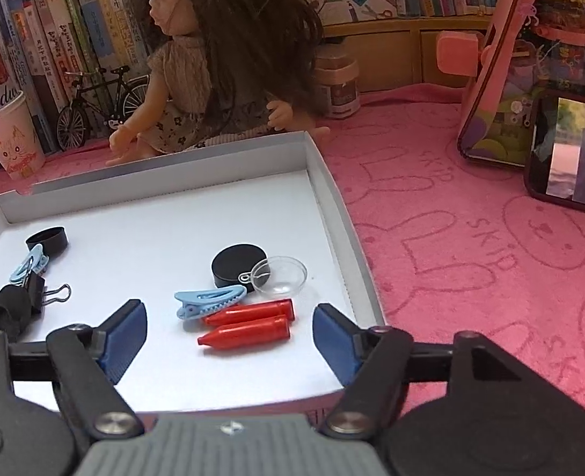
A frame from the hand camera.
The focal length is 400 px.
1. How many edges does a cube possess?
Twelve edges
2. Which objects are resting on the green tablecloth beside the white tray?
The cloth is pinkish red, not green.
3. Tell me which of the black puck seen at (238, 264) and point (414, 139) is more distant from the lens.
point (414, 139)
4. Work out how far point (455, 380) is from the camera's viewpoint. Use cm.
7.2 cm
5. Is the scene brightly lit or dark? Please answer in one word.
Bright
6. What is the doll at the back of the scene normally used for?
Play or display
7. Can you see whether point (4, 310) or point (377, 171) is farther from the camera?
point (377, 171)
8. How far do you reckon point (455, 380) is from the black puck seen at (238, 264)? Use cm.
16.9 cm
